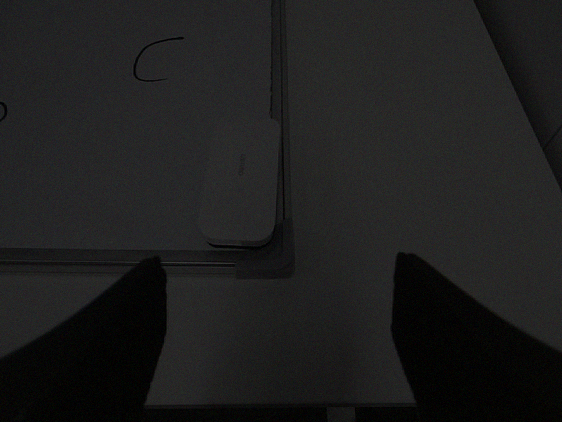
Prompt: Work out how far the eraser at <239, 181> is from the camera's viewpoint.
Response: About 37.2 cm.

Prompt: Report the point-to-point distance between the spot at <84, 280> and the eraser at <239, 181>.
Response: About 14.4 cm.

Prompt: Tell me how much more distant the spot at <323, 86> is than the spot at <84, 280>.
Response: About 13.8 cm.

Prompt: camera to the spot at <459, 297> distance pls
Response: About 9.5 cm.

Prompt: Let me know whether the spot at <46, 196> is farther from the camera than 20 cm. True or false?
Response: True.

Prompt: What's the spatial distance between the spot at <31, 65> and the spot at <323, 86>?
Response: About 31.5 cm.

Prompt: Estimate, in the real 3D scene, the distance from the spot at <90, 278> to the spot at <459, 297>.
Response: About 31.1 cm.

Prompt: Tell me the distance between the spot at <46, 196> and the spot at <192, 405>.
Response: About 21.5 cm.

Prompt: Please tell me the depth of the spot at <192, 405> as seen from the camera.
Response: About 29.2 cm.

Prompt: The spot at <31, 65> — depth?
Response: About 46.5 cm.

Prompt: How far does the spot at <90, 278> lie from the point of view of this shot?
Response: About 33.8 cm.

